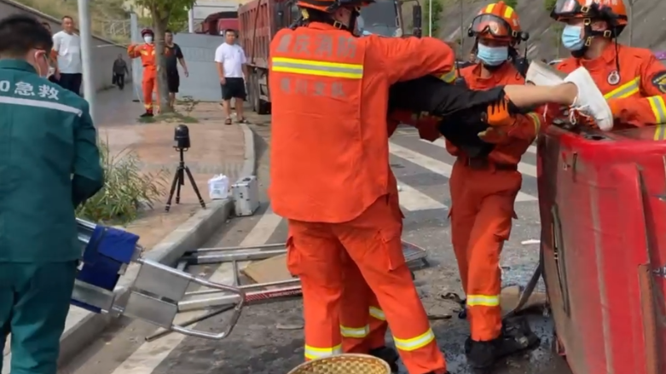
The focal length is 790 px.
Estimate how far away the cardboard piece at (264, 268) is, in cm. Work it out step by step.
Edge pixels: (243, 273), (286, 262)
True size ≈ 31.4 cm
Size in the image = sqrt((286 - 243)^2 + (273 - 262)^2) = 44 px
Distance from the camera = focal length * true size / size in the image = 790 * 31.4 / 44 = 563.8 cm
